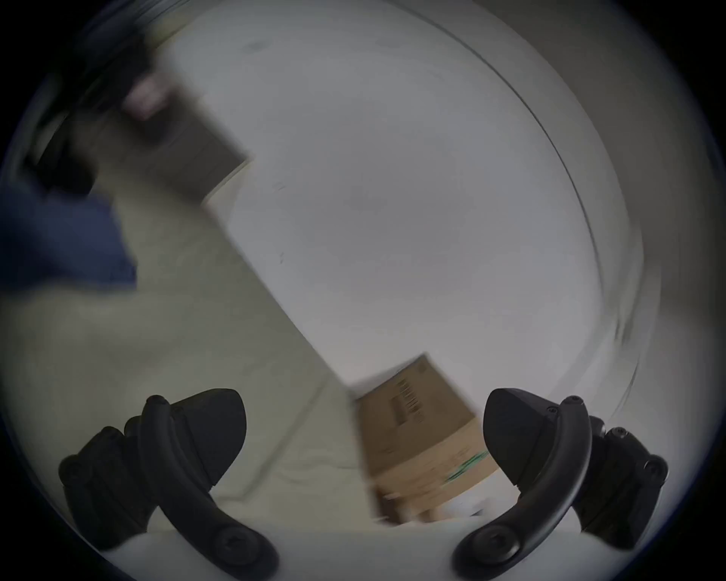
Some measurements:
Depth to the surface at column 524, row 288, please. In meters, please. ~1.207 m
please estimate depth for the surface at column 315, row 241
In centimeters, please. ~107.7 cm
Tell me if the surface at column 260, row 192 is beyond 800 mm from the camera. yes
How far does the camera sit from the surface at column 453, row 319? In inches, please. ~47.0 in
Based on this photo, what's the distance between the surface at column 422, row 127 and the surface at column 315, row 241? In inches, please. ~38.0 in
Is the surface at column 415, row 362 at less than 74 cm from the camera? no
